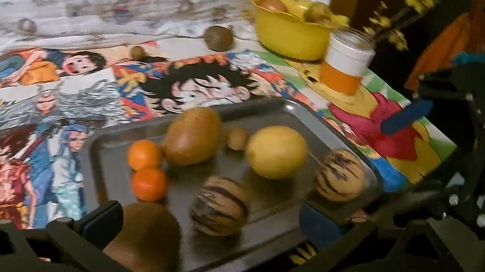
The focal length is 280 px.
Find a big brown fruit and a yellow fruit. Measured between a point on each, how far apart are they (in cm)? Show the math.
Big brown fruit: at (194, 135), depth ~ 26.7 cm
Yellow fruit: at (276, 152), depth ~ 25.6 cm
Difference across the image ~ 7.9 cm
Depth difference = 26.7 - 25.6 = 1.1 cm
Total distance = sqrt(difference across the image**2 + depth difference**2) = sqrt(7.9**2 + 1.1**2) = 8.0 cm
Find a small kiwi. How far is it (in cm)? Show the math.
Position in the image: (238, 138)
Edge pixels: (232, 150), (241, 127)
Apparent size = sqrt((241 - 232)**2 + (150 - 127)**2) = 25 px
Real size ~ 2.7 cm
Depth = focal length * real size / apparent size = 280 * 2.7 / 25 = 30.2 cm
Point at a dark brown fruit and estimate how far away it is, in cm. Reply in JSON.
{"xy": [145, 239], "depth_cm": 17.1}
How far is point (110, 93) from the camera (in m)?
0.38
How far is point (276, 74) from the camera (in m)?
0.45
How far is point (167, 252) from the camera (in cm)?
17.8
